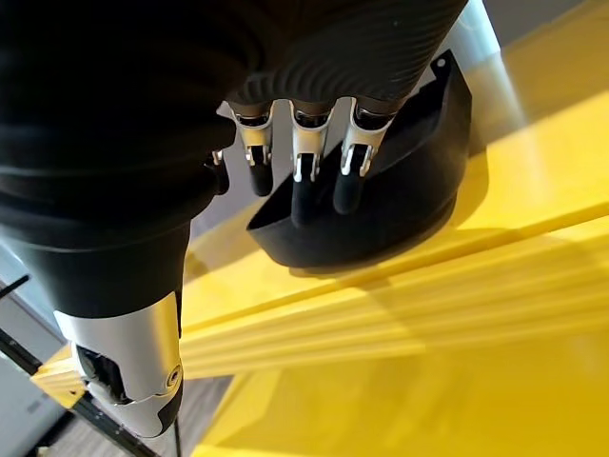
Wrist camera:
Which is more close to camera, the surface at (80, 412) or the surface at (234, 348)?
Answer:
the surface at (234, 348)
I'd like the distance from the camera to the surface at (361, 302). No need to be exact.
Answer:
14 cm
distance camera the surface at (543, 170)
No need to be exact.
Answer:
14 cm
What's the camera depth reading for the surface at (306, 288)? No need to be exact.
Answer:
17 cm
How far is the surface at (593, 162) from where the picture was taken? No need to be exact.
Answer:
12 cm
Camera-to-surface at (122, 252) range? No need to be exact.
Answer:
6 cm
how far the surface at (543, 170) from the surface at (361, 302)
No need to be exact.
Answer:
10 cm
